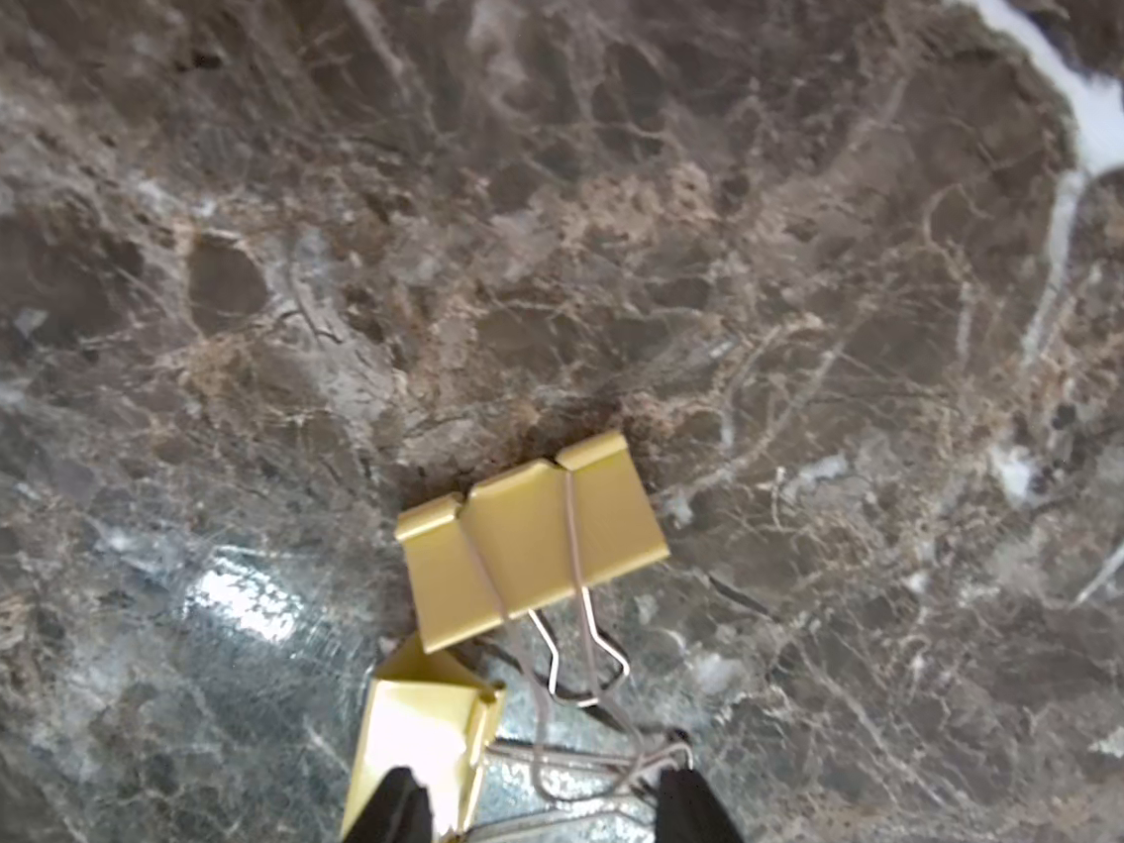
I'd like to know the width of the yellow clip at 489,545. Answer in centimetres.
2.6 cm
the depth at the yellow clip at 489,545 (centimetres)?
13.3 cm
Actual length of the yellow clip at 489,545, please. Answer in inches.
1.9 in
